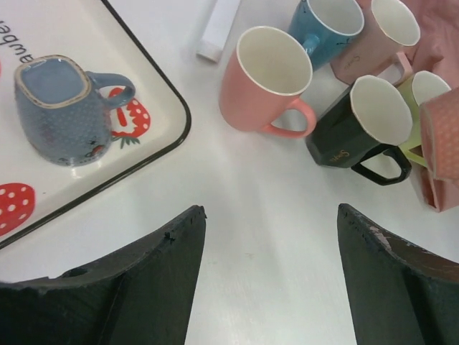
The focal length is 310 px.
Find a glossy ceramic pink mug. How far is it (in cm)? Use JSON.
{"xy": [268, 72], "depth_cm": 34.8}
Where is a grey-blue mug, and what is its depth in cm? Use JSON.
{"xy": [63, 107], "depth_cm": 22.2}
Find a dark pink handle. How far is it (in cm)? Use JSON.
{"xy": [297, 104], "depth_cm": 31.3}
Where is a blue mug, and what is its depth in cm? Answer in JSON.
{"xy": [329, 35], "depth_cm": 35.9}
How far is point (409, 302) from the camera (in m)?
0.07
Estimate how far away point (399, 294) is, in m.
0.08
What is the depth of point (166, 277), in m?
0.09
